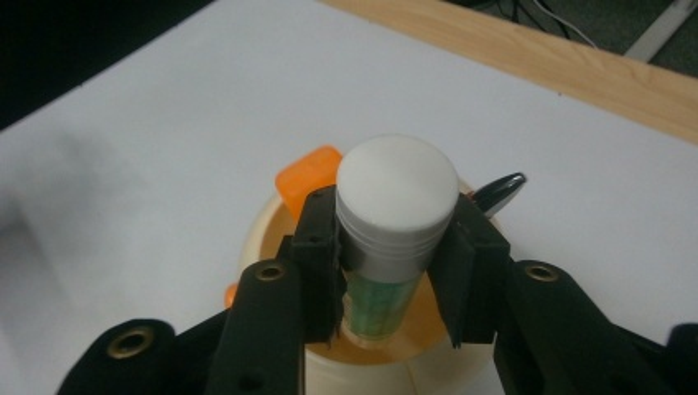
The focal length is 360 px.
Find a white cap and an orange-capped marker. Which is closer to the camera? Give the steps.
White cap: at (420, 185), depth ≈ 7.6 cm
Orange-capped marker: at (308, 175), depth ≈ 12.4 cm
Comparison: 7.6 < 12.4
Answer: white cap
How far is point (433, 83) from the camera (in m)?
0.309
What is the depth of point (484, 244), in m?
0.071
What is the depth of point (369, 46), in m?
0.349
